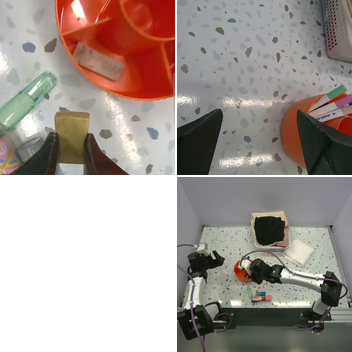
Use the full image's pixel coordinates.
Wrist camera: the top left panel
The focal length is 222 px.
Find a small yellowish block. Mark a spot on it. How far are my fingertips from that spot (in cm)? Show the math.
Where the fingertips would meet: at (71, 137), depth: about 14.9 cm
Small yellowish block: at (72, 123), depth: about 13.4 cm
Forward = object depth - fingertip depth = 13.4 - 14.9 = -1.5 cm
Right of the fingertips: about 0.1 cm
Down from the fingertips: about -1.0 cm
Straight-line distance = sqrt(forward^2 + right^2 + down^2) = sqrt((-1.5)^2 + 0.1^2 + (-1.0)^2) = 1.8 cm
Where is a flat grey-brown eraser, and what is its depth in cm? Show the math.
Position in the image: (97, 61)
Opposite edges: (74, 51), (121, 73)
Size in pixels = sqrt((121 - 74)^2 + (73 - 51)^2) = 52 px
Physical size: about 5.3 cm
Depth = focal length * physical size / size in pixels = 222 * 5.3 / 52 = 22.6 cm
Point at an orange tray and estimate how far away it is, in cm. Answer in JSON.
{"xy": [86, 6], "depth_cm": 24.5}
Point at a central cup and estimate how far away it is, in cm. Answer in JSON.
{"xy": [159, 0], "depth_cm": 20.2}
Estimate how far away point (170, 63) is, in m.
0.195
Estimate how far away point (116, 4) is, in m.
0.155
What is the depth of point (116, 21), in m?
0.169
